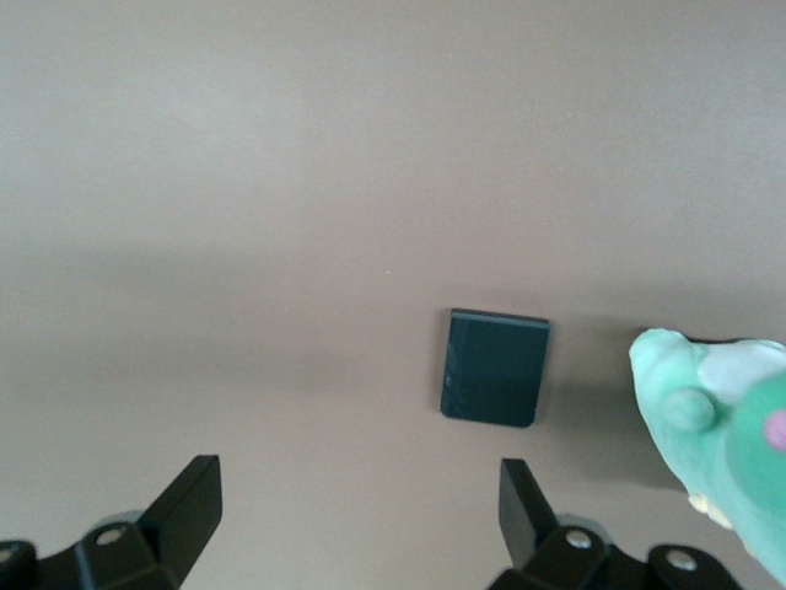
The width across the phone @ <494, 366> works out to 2.8 in.
